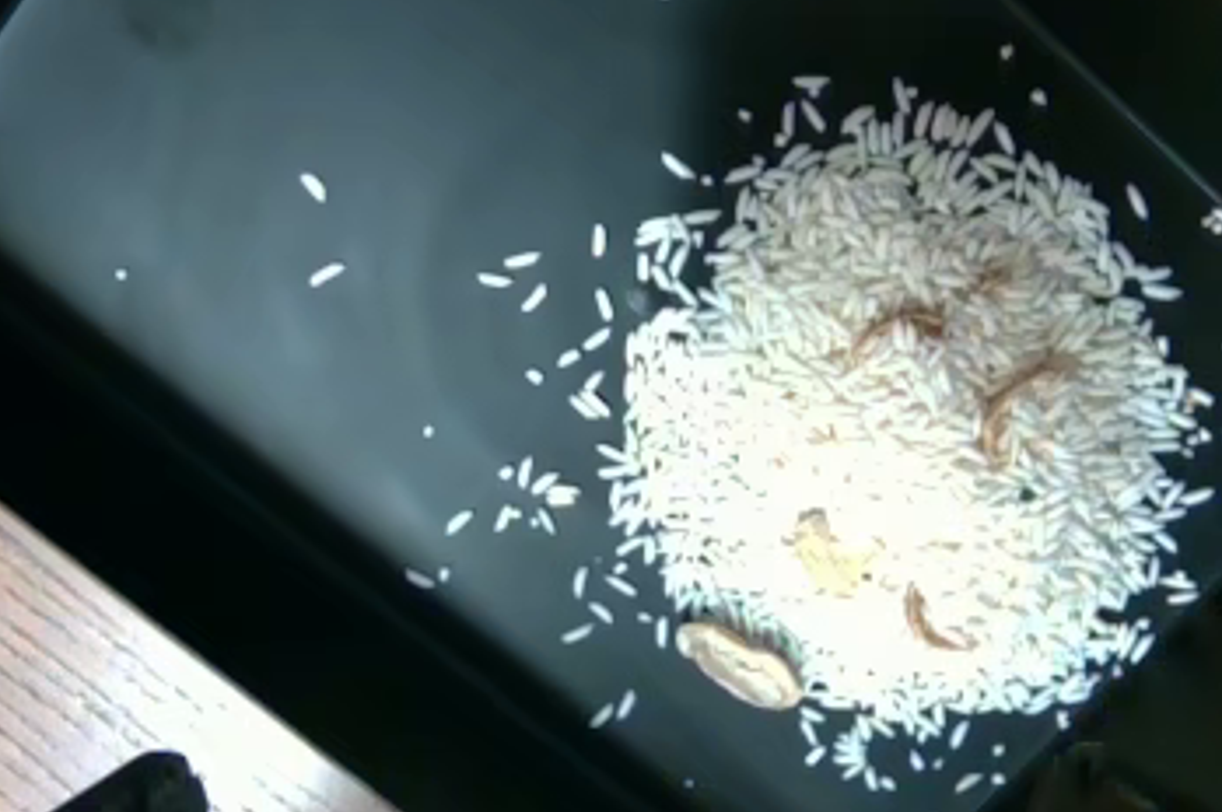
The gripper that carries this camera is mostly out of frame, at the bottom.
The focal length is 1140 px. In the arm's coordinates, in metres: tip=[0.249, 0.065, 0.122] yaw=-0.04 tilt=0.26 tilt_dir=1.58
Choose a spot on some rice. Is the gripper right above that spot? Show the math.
Rice: pixel (912, 390)
Spot straight below the gripper: (618, 453)
Gap right in the picture ≈ 0.054 m
Gap up in the picture ≈ 0.014 m
Picture right, in the arm's axes = (cos(yaw), sin(yaw)) = (cos(-0.04), sin(-0.04)) = (0.999, -0.040)
Picture up, in the arm's axes = (-sin(yaw), cos(yaw)) = (0.040, 0.999)
Move = gap right * picture right + gap up * picture up = 0.054 * (0.999, -0.040) + 0.014 * (0.040, 0.999) = (0.055, 0.012) m
Target = tip + move = (0.249, 0.065) + (0.055, 0.012) = (0.304, 0.077) m
Distance to move = sqrt(0.055^2 + 0.012^2) = 0.056 m
Lined up (within 0.02 m)? 0.056 >= 0.02, so no
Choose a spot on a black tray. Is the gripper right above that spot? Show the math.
Black tray: pixel (344, 1)
Spot straight below the gripper: (618, 453)
Gap right in the picture ≈ -0.051 m
Gap up in the picture ≈ 0.084 m
Picture right, in the arm's axes = (cos(yaw), sin(yaw)) = (cos(-0.04), sin(-0.04)) = (0.999, -0.040)
Picture up, in the arm's axes = (-sin(yaw), cos(yaw)) = (0.040, 0.999)
Move = gap right * picture right + gap up * picture up = -0.051 * (0.999, -0.040) + 0.084 * (0.040, 0.999) = (-0.048, 0.086) m
Target = tip + move = (0.249, 0.065) + (-0.048, 0.086) = (0.201, 0.151) m
Distance to move = sqrt((-0.048)^2 + 0.086^2) = 0.098 m
Lined up (within 0.02 m)? 0.098 >= 0.02, so no
